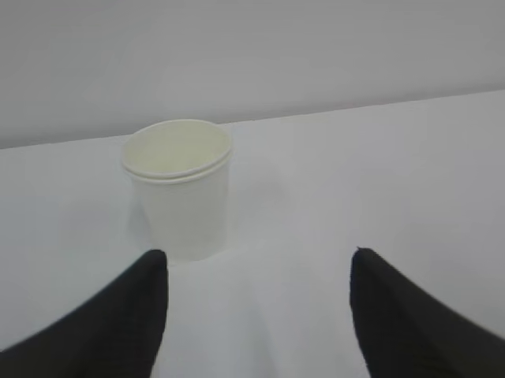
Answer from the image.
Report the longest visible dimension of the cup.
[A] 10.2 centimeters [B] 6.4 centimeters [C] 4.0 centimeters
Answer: A
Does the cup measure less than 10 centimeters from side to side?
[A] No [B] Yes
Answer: B
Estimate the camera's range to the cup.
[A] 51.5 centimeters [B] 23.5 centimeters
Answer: B
